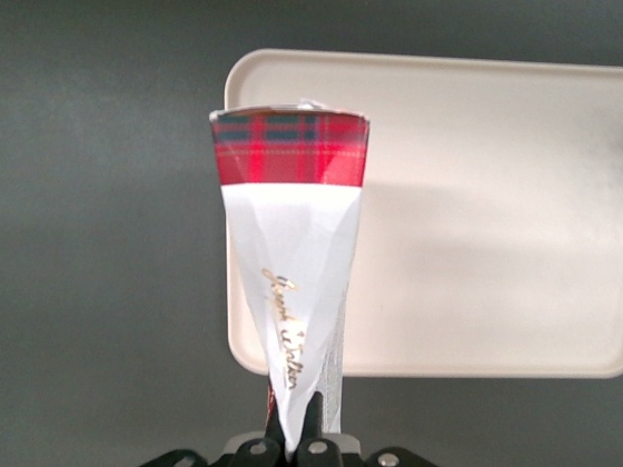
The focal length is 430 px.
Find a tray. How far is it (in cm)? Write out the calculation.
Pixel: (520, 189)
Edges: (440, 376), (455, 61)
Size in pixels = sqrt((455 - 440)^2 + (376 - 61)^2) = 315 px
Real size: about 26.9 cm
Distance = focal length * real size / size in pixels = 430 * 26.9 / 315 = 36.7 cm
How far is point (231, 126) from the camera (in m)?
0.13
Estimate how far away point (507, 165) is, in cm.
35.7
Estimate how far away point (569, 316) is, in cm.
39.0
